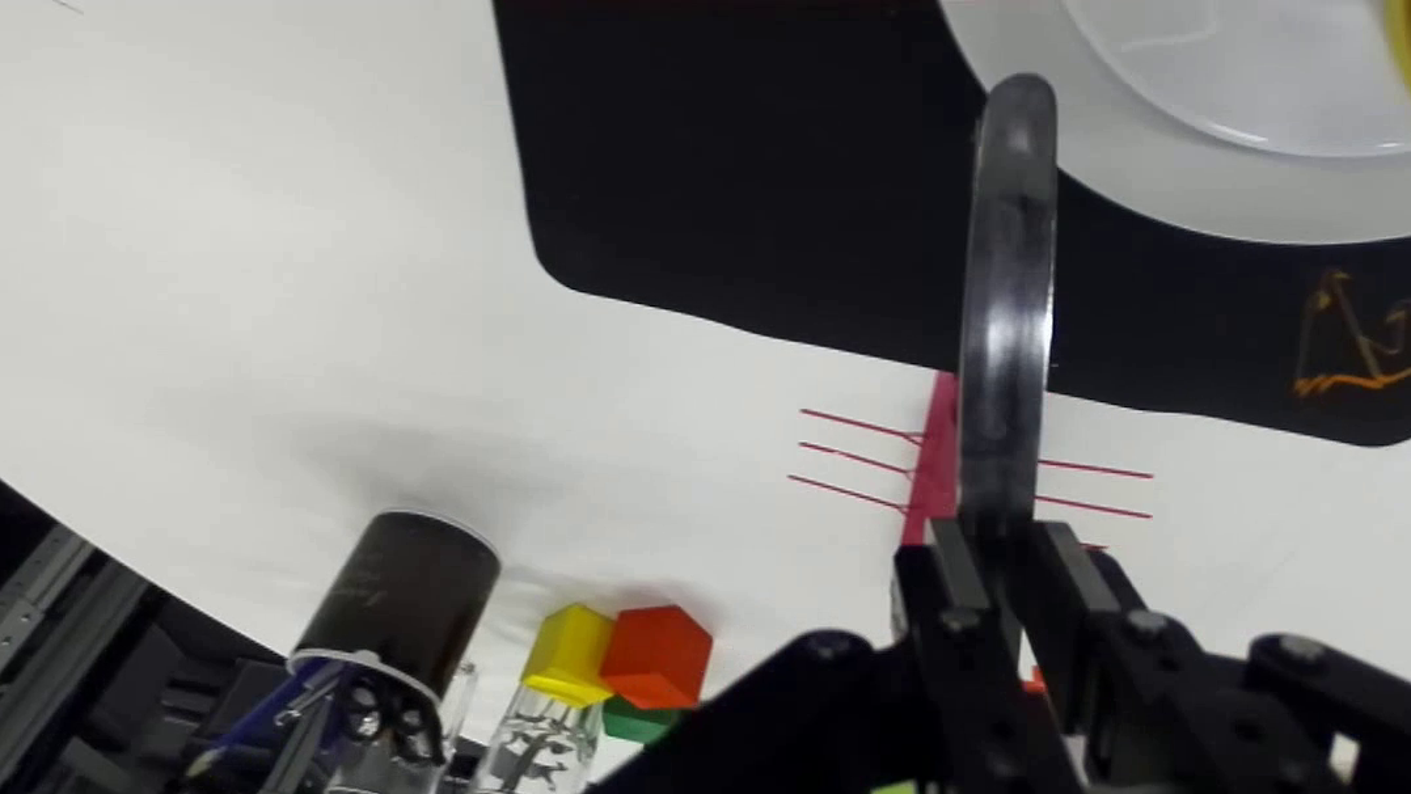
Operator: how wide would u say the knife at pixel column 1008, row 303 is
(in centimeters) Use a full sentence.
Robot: In reality, the knife at pixel column 1008, row 303 is 1.6 cm wide.
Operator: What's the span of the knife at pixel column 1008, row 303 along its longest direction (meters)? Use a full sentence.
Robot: Lengthwise, the knife at pixel column 1008, row 303 comes in at around 0.079 m.
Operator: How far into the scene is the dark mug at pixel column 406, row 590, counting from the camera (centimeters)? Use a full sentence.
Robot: The camera is separated from the dark mug at pixel column 406, row 590 by 52.9 cm.
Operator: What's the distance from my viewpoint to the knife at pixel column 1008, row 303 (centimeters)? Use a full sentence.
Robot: The knife at pixel column 1008, row 303 appears at a camera distance of 15.8 cm.
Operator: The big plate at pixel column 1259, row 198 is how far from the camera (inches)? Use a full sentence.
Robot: The big plate at pixel column 1259, row 198 has a depth from the camera of 10.7 in.
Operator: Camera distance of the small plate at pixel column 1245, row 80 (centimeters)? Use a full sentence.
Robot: The z-distance from the camera to the small plate at pixel column 1245, row 80 is 24.2 cm.
